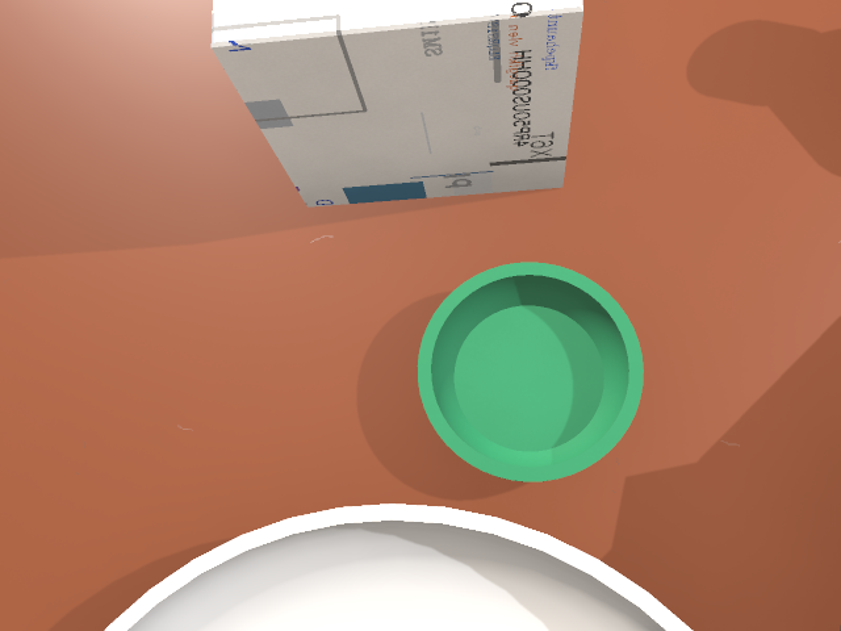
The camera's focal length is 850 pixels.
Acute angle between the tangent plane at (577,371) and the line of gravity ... 90 deg
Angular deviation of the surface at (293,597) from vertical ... 67 deg
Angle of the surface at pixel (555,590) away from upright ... 57 deg
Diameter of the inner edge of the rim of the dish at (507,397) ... 59 millimetres
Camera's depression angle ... 73 deg
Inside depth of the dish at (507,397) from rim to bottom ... 13 millimetres
